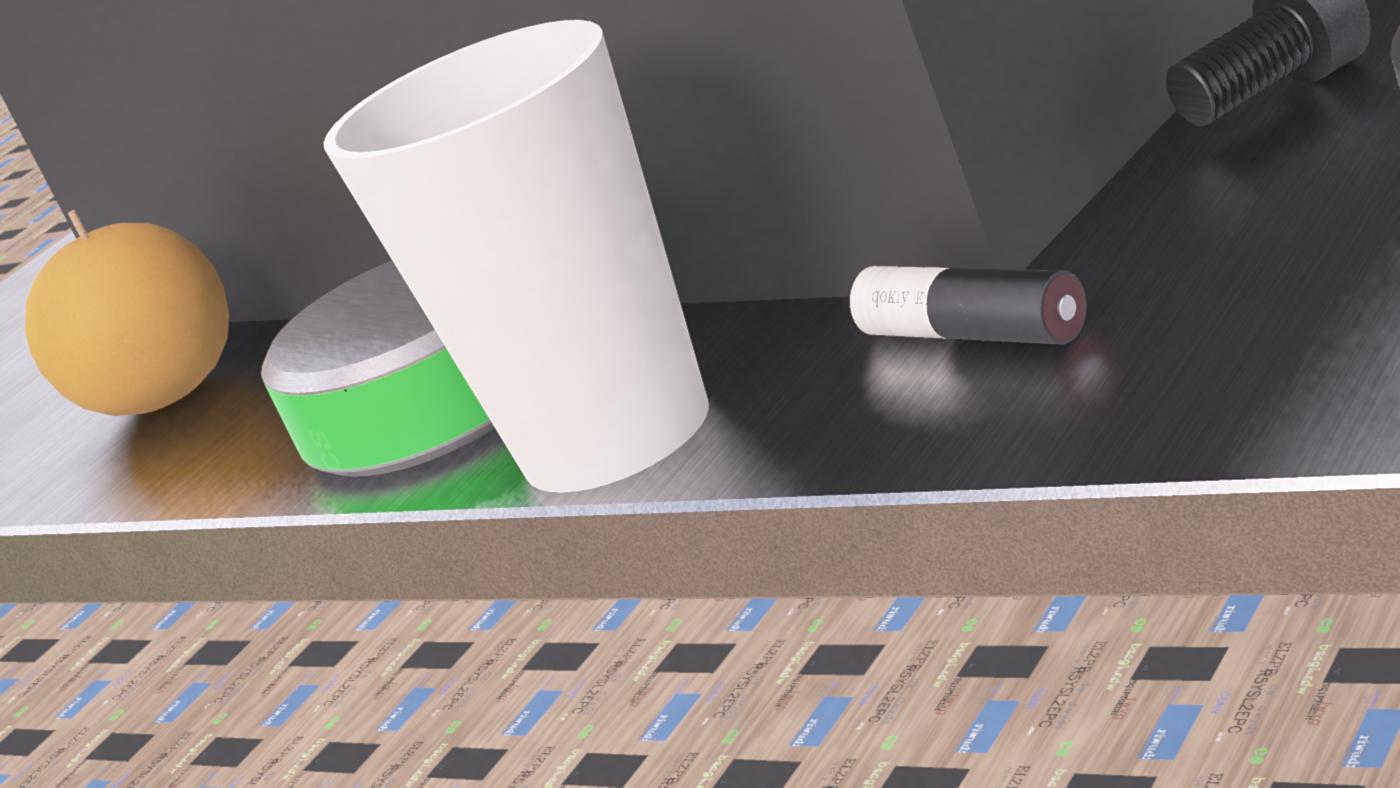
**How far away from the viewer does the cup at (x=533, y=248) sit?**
In this image, the depth of the cup at (x=533, y=248) is roughly 0.591 metres.

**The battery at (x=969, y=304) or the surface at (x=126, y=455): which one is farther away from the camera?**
Between the battery at (x=969, y=304) and the surface at (x=126, y=455), the more distant from the lens is the surface at (x=126, y=455).

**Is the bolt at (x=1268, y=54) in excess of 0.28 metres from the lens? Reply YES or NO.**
YES

